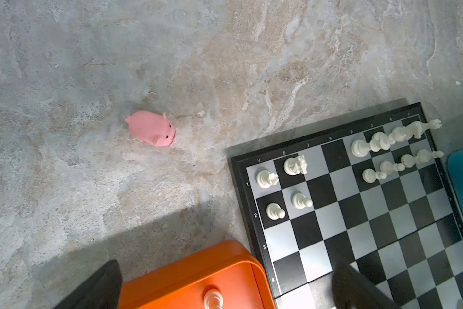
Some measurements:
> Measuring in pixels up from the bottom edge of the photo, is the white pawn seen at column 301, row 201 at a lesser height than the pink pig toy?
yes
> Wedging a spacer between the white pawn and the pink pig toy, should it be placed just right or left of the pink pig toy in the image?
right
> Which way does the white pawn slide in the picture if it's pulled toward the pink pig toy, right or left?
left
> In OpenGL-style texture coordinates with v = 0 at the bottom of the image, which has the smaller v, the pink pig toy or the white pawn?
the white pawn
